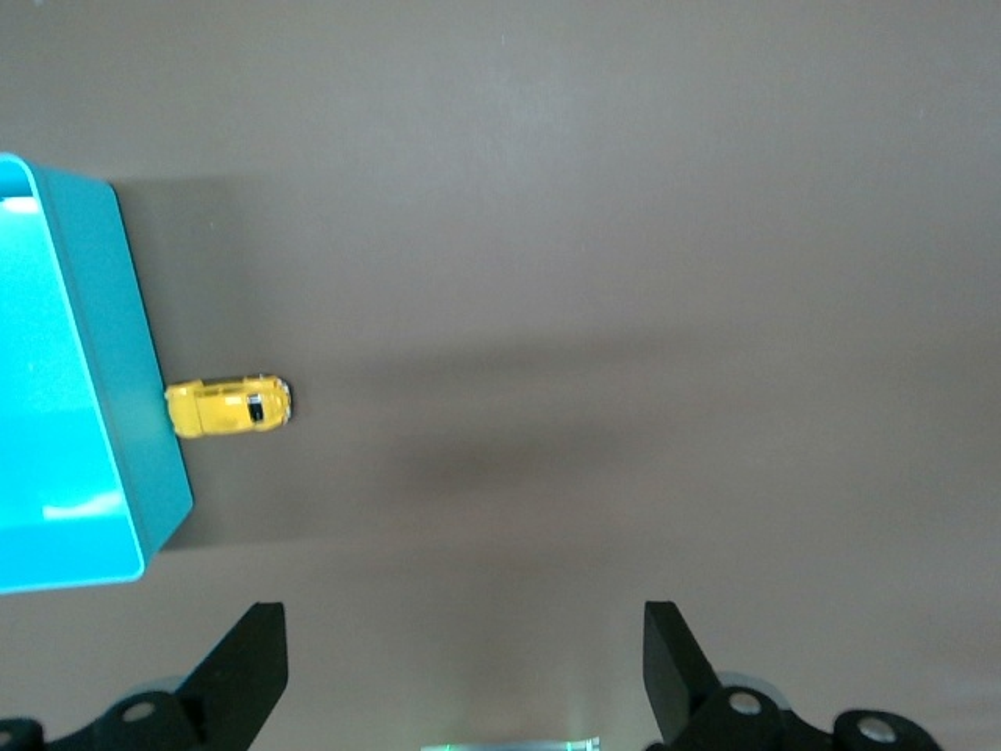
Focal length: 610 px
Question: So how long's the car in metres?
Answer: 0.111

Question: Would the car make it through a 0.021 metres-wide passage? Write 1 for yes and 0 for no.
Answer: 0

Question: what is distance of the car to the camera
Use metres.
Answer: 0.519

